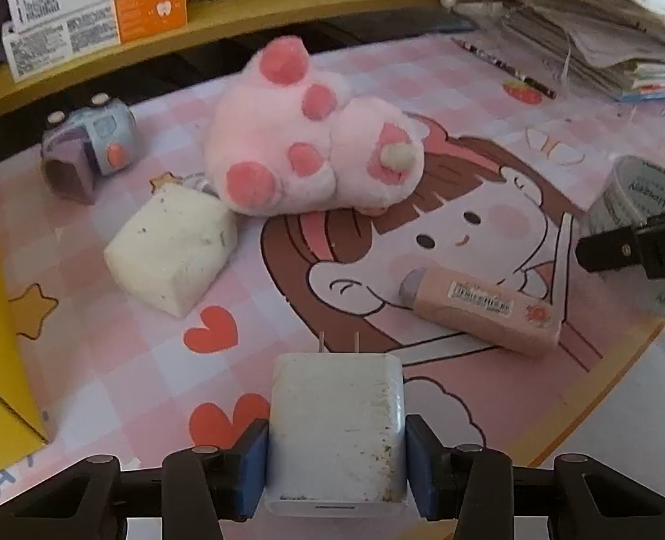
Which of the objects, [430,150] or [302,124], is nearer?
[302,124]

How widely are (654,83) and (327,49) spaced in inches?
14.71

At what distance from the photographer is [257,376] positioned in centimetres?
19.5

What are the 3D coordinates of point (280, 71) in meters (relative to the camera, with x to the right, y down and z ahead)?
(-0.023, -0.091, 0.205)

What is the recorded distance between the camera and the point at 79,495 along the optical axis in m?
0.079

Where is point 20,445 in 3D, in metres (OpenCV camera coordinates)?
(-0.127, 0.067, 0.154)

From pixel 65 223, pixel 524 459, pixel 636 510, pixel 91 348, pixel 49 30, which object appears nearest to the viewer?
pixel 636 510

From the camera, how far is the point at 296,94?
208mm

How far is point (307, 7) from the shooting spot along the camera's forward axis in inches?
14.96

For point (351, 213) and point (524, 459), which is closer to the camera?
point (524, 459)

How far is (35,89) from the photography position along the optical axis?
0.950 ft

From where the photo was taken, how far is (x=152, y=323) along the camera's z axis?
0.684 feet

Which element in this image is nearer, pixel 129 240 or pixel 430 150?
pixel 129 240

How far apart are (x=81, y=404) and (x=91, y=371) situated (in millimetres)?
16

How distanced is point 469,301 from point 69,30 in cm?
32.9

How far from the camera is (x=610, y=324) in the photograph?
0.224 metres

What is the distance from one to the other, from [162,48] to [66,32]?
7.9 centimetres

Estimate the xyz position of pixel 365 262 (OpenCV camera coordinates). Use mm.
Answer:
(17, -4, 240)

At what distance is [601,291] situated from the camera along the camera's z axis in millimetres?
239

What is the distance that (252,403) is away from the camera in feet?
0.614

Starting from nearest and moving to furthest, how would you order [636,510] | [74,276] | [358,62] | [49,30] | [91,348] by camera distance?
[636,510] < [91,348] < [74,276] < [49,30] < [358,62]

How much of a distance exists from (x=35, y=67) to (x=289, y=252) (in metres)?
0.252

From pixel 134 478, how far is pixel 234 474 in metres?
0.023
